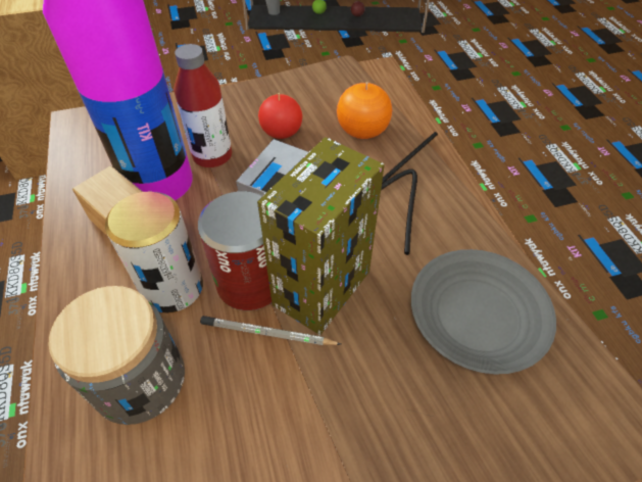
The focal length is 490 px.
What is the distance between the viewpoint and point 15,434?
3.886 feet

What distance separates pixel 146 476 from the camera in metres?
0.42

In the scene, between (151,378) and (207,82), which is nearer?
(151,378)

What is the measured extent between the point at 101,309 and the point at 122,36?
0.811 feet

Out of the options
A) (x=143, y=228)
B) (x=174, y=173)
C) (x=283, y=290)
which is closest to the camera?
(x=143, y=228)

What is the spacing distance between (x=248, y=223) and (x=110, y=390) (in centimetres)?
17.7

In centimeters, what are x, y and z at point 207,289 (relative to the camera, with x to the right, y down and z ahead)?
(-12.4, 5.3, 53.9)

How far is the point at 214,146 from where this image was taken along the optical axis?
0.63 meters

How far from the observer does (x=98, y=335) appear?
15.18 inches

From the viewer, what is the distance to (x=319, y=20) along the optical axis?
2.35 metres

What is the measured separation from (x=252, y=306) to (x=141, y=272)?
4.56 inches

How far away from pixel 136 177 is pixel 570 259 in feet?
4.45

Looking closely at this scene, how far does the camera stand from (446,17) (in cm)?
239.3

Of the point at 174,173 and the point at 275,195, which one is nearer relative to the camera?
the point at 275,195

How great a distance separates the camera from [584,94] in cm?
201.8

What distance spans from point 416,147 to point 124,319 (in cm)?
43.9

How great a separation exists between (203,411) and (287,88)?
0.50 meters

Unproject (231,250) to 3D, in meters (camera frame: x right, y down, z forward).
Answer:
(-0.079, 0.009, 0.434)

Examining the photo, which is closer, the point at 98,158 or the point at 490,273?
the point at 490,273

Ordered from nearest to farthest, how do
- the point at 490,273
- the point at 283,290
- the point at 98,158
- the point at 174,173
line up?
the point at 283,290 < the point at 490,273 < the point at 174,173 < the point at 98,158

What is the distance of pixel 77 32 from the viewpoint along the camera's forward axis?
0.43 meters

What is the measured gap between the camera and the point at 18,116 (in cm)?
153.2

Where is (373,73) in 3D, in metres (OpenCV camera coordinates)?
(0.083, -0.269, 0.790)
